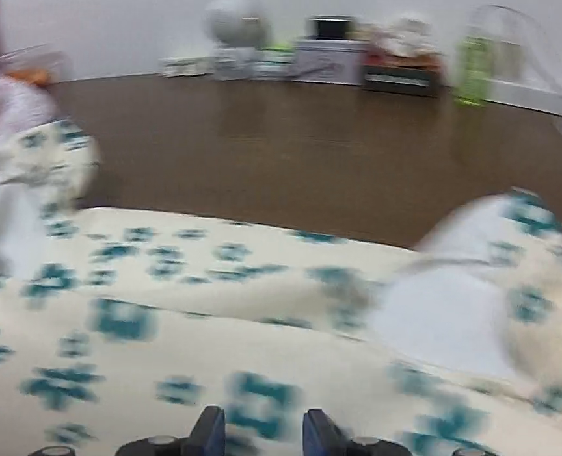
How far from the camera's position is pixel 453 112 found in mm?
534

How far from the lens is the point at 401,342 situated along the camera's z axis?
198 millimetres

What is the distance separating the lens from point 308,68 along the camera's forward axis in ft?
2.17

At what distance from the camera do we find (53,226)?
0.982ft

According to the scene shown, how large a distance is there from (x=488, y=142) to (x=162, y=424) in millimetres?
407

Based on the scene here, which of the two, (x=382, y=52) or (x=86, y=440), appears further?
(x=382, y=52)

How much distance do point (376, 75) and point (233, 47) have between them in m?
0.24

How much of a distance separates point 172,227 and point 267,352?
0.465 ft

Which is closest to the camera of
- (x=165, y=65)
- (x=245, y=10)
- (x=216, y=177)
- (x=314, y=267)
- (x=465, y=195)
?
(x=314, y=267)

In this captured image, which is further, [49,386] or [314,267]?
[314,267]

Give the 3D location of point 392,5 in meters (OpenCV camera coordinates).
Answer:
(0.158, -0.325, 0.634)

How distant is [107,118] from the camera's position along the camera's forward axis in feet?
1.91

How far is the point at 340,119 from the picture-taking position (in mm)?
505

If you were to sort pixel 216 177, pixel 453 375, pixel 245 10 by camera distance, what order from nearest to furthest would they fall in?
pixel 453 375
pixel 216 177
pixel 245 10

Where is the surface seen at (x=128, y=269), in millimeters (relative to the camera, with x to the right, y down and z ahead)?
(-86, 22, 265)

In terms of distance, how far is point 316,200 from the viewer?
335 millimetres

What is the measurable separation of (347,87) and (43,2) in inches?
26.93

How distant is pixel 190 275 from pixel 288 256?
0.179 feet

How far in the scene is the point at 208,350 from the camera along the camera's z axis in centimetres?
18.3

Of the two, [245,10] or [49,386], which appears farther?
[245,10]

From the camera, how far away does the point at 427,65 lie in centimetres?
59.8

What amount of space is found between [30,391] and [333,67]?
1.913ft

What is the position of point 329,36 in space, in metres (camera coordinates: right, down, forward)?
(0.068, -0.273, 0.645)
